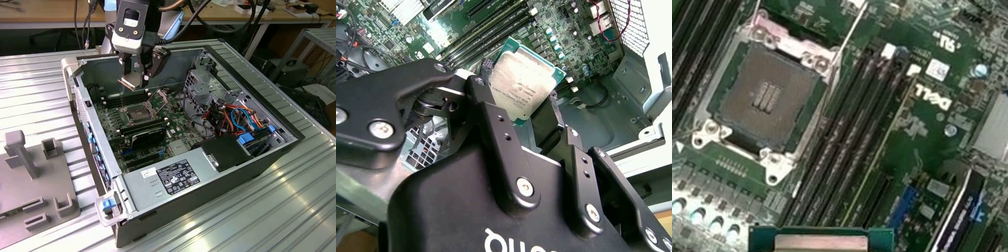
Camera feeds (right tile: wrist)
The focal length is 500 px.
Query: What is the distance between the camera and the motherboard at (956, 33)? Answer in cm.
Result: 34.6 cm
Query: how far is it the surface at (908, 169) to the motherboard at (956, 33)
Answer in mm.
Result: 99 mm
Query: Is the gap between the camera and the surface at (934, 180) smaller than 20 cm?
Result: no
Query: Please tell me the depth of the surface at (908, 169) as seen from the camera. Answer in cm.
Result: 34.5 cm
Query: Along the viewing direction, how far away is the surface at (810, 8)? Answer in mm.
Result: 334 mm
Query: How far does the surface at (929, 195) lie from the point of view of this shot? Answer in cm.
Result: 30.5 cm
